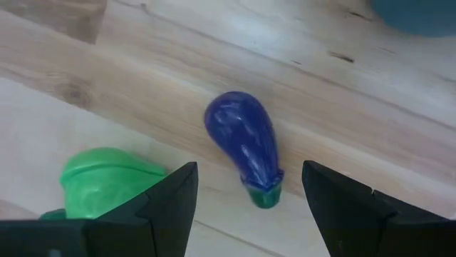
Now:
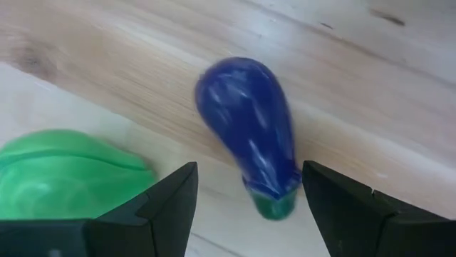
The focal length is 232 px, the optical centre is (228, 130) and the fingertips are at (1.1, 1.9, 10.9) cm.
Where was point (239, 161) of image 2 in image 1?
[238, 166]
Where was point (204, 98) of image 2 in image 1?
[210, 121]
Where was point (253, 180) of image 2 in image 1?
[248, 179]
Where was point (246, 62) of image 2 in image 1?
[240, 95]
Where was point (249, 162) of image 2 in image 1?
[245, 166]
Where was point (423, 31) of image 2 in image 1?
[367, 66]
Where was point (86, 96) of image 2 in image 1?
[117, 120]
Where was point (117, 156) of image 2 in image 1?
[147, 166]
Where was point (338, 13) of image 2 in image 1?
[304, 54]
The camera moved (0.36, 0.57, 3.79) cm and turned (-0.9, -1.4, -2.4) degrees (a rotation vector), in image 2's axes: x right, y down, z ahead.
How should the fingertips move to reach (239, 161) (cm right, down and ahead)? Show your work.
In image 1: (238, 166)
Lens distortion: small
Corrected for the turn = (238, 166) rotated by (0.9, 1.4, 2.4) degrees = (242, 163)
Shift in x = 242 - 239 = 3 px, too small to triangulate
Estimated depth ~ 9.4 cm
Right of the camera = (x - centre x) * depth / focal length = (239 - 228) * 9.4 / 232 = 0.4 cm
Down from the camera = (y - centre y) * depth / focal length = (161 - 130) * 9.4 / 232 = 1.3 cm
From the fingertips = (right, down, depth) - fingertips = (0.4, 1.3, 9.4) - (1.1, 1.9, 10.9) = (-0.7, -0.6, -1.5) cm
Between the fingers? maybe
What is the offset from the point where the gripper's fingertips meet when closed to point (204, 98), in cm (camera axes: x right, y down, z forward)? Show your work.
In image 1: (210, 121)
Lens distortion: small
Corrected for the turn = (210, 121) rotated by (0.9, 1.4, 2.4) degrees = (216, 117)
Shift in y = 117 - 98 = 19 px
Pixels from centre = 117 - 130 = -13 px
Depth = (focal length * move down - pixels from centre * move ahead) / shift = (232 * 0.57 - (-13) * 3.79) / 19 = (132.24 - (-49.27)) / 19 = 181.51 / 19 = 9.6 cm
Right of the camera = (x - centre x) * depth / focal length = (204 - 228) * 9.6 / 232 = -1.0 cm
Down from the camera = (y - centre y) * depth / focal length = (98 - 130) * 9.6 / 232 = -1.3 cm
From the fingertips = (right, down, depth) - fingertips = (-1.0, -1.3, 9.6) - (1.1, 1.9, 10.9) = (-2.1, -3.2, -1.3) cm
Between the fingers? no
